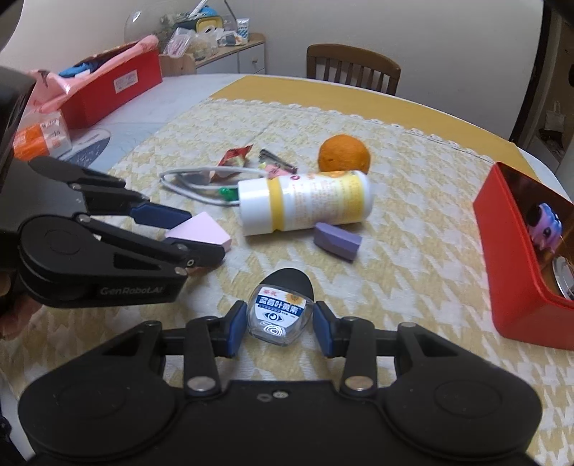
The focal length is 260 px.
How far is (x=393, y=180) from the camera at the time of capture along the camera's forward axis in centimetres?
28.4

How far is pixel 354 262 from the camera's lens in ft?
0.687

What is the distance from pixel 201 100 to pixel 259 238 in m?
0.380

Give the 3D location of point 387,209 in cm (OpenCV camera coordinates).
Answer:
(10.6, -3.5, 25.1)

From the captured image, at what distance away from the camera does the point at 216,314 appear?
180 millimetres

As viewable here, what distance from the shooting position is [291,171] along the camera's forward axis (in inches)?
10.76

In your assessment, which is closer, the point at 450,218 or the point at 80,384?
the point at 80,384

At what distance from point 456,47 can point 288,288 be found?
1303mm

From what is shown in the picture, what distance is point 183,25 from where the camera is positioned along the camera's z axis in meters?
0.707

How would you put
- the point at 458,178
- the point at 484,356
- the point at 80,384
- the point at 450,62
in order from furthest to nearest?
the point at 450,62
the point at 458,178
the point at 484,356
the point at 80,384

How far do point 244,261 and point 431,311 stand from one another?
0.153 metres

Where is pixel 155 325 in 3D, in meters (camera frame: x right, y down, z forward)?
(-0.045, 0.029, 0.086)

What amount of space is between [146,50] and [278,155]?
0.529m

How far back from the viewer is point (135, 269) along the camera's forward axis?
0.113 metres

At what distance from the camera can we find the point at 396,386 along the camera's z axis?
0.173 ft

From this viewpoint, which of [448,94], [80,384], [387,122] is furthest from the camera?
[448,94]

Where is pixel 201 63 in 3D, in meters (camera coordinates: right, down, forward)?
(-0.240, -0.542, 0.640)

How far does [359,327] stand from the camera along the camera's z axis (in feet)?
0.302

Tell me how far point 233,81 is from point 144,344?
63.0 cm

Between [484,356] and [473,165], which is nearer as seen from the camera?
[484,356]

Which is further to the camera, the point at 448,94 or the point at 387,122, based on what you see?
the point at 448,94

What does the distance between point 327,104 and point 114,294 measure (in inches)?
17.86

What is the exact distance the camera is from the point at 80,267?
0.271 ft
